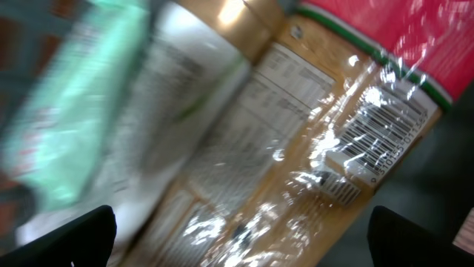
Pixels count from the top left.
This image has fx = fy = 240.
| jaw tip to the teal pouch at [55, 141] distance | 9.2 cm |
